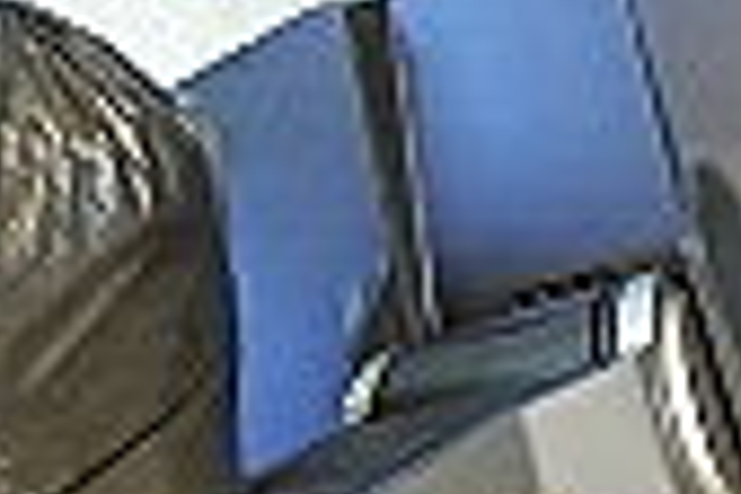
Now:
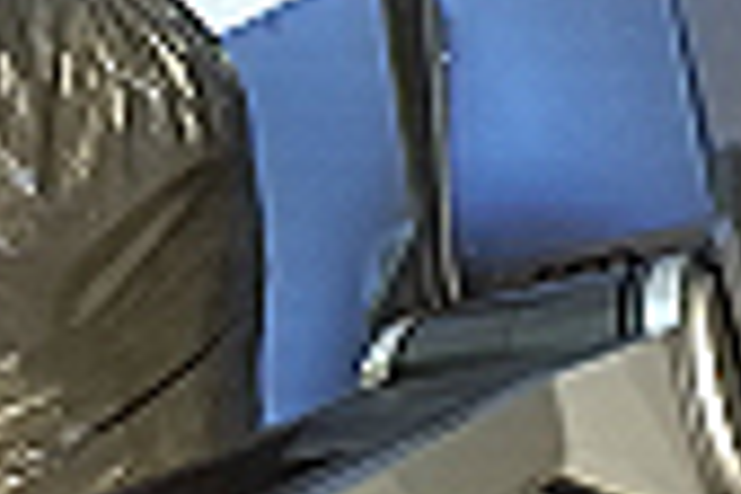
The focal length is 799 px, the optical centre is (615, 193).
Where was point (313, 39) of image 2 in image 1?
[277, 82]
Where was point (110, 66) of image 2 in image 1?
[57, 135]
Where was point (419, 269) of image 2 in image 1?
[400, 299]
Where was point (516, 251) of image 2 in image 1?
[495, 276]
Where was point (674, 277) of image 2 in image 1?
[647, 295]
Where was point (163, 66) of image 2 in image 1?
[110, 128]
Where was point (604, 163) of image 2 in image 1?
[573, 187]
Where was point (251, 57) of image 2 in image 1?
[217, 103]
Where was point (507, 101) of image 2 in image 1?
[474, 131]
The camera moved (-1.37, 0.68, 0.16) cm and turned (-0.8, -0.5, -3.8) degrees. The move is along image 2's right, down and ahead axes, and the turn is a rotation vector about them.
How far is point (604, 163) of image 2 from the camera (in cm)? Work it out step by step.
Match in image 1: (573, 187)
Lens distortion: small
Without the rotation = (573, 187) rotated by (0.8, 0.5, 3.8) degrees = (581, 173)
Disparity in x = 581 - 604 = -23 px
Pixels from centre = 581 - 615 = -34 px
Depth = (focal length * move right - pixels from centre * move ahead) / disparity = (799 * (-1.37) - (-34) * 0.16) / (-23) = (-1094.63 - (-5.44)) / (-23) = -1089.19 / (-23) = 47.4 cm
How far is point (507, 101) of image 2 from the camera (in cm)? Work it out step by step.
Match in image 1: (474, 131)
Lens distortion: small
Without the rotation = (474, 131) rotated by (0.8, 0.5, 3.8) degrees = (486, 111)
Disparity in x = 486 - 507 = -21 px
Pixels from centre = 486 - 615 = -129 px
Depth = (focal length * move right - pixels from centre * move ahead) / disparity = (799 * (-1.37) - (-129) * 0.16) / (-21) = (-1094.63 - (-20.64)) / (-21) = -1073.99 / (-21) = 51.1 cm
